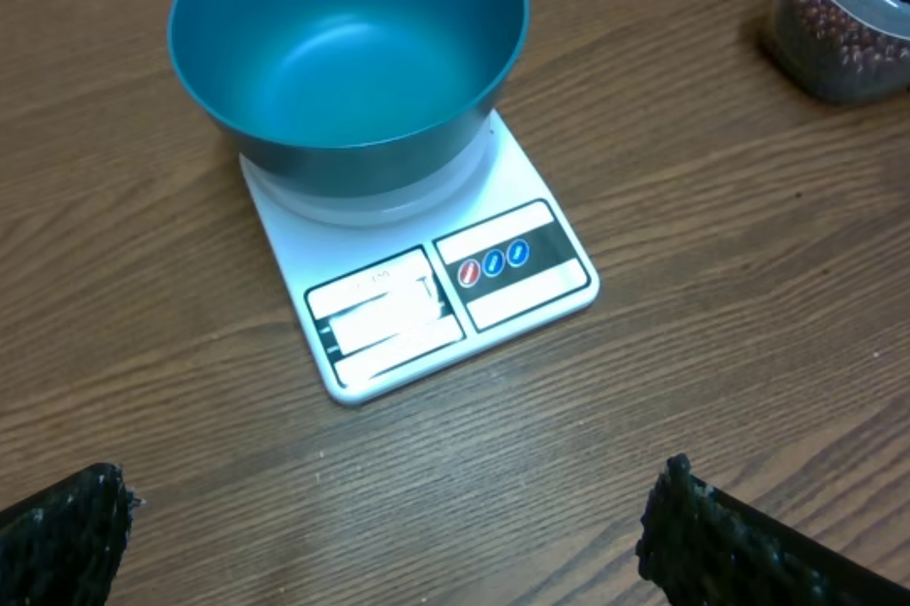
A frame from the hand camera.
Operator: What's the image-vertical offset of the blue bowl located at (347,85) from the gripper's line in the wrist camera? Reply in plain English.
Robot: The vertical component of the blue bowl's offset from the gripper axis, in the wrist image, is 4.7 cm up.
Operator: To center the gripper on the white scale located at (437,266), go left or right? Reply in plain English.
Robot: In this image, the white scale sits on the gripper's right.
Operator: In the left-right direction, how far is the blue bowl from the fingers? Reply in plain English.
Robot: The sideways correction needed to align the end effector with the blue bowl is 2.8 cm left.
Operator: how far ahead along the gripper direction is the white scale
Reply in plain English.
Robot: In the gripper's forward direction, the gap from the tips to the white scale measures 19.6 cm.
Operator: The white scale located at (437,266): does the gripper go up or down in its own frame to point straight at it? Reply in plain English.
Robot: To aim directly at the white scale located at (437,266), the end effector must shift, in its own frame, down.
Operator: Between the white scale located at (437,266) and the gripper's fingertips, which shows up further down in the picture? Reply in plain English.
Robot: In the picture, the gripper's fingertips appear further down.
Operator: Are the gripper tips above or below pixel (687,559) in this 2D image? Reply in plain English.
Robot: The gripper tips appear above pixel (687,559) in the 2D image.
